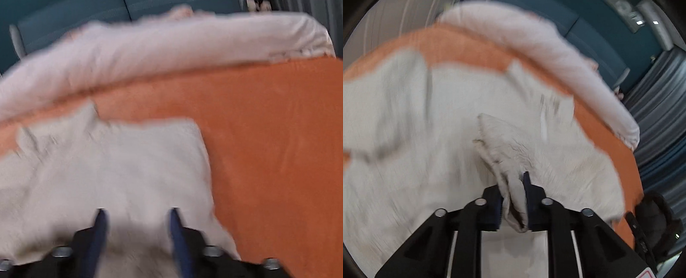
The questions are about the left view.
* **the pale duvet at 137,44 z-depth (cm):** 63.6
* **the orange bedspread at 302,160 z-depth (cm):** 25.5
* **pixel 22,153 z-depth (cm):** 38.0
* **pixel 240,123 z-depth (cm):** 36.0
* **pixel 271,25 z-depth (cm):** 63.9
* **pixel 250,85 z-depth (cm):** 50.1
